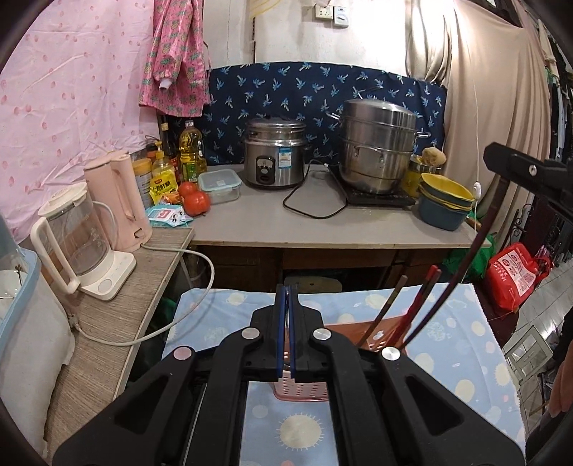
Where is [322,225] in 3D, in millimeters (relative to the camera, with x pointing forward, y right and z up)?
(642, 104, 22)

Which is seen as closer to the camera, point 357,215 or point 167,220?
point 167,220

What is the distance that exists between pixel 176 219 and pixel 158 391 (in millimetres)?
612

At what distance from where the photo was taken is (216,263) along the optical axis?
2.496 feet

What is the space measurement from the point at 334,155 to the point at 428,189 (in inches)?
22.07

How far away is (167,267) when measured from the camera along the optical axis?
1.433 feet

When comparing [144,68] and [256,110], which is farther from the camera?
[256,110]

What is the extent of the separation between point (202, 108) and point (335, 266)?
2.836 ft

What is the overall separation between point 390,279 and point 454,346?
0.544 metres

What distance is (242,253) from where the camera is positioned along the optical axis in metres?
0.742

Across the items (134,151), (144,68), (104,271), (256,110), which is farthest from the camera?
(256,110)

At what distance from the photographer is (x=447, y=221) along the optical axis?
621mm

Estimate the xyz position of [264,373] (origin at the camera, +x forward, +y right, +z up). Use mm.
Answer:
(64, -7, -48)

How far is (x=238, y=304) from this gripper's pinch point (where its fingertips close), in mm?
345

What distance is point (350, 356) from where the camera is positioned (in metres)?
0.063

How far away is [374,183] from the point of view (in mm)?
711

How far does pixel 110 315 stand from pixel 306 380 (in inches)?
17.46

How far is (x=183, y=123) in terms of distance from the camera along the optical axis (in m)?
0.909

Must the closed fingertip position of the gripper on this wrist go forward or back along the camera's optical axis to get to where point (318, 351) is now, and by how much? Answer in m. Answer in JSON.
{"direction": "back", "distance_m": 0.060}

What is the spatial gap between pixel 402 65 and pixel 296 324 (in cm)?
133.8

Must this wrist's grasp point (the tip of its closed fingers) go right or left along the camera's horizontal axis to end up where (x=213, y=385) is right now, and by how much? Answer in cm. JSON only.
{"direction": "left", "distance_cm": 2.1}

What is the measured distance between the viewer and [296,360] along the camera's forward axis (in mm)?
67

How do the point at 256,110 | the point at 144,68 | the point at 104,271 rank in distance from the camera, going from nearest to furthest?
the point at 104,271, the point at 144,68, the point at 256,110

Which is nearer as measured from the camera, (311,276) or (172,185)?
(172,185)

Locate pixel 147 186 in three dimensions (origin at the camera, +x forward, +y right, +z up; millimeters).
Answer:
(657, -495, 162)

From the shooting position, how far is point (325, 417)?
24.7 centimetres

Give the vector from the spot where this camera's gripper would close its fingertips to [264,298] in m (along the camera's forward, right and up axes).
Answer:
(0.324, -0.047, -0.106)
